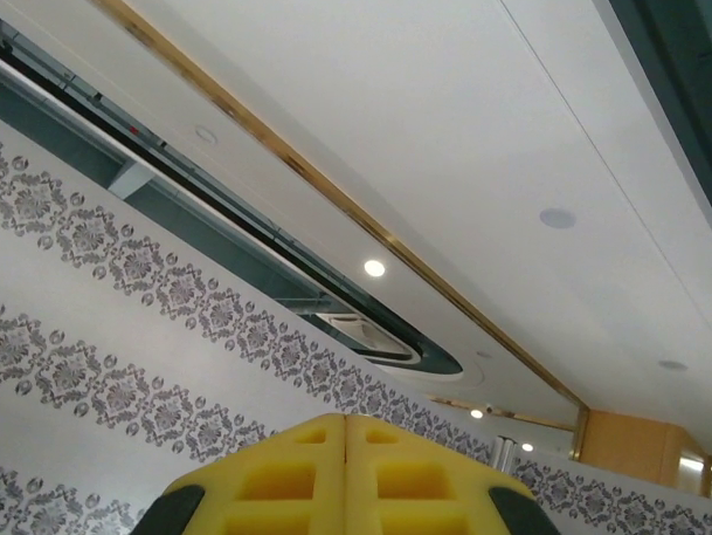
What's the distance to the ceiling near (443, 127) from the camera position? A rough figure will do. about 6 ft
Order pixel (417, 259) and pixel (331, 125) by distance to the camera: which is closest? pixel (331, 125)
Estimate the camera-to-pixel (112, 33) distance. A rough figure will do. about 7 ft
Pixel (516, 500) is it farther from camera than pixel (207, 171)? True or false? false
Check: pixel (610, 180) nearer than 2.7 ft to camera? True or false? false
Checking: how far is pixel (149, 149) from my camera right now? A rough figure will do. about 10 ft
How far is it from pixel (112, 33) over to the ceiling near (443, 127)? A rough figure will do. about 5 ft
